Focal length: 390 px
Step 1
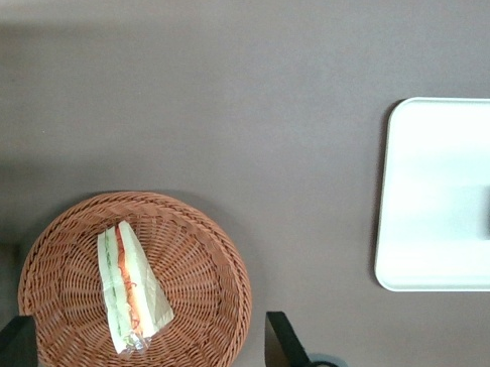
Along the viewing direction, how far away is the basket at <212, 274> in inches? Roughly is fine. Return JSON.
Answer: {"answer_in": 21}
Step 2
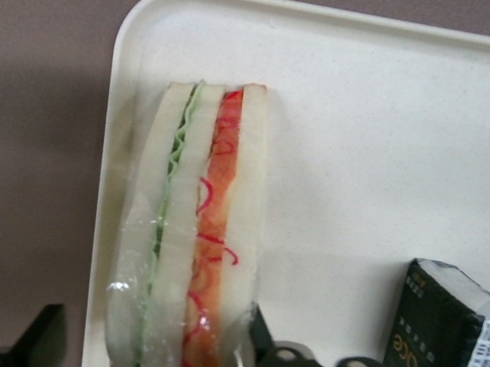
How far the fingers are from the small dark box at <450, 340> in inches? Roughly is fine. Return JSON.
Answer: {"answer_in": 5}
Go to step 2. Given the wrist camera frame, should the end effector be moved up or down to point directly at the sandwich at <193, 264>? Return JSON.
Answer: {"answer": "up"}
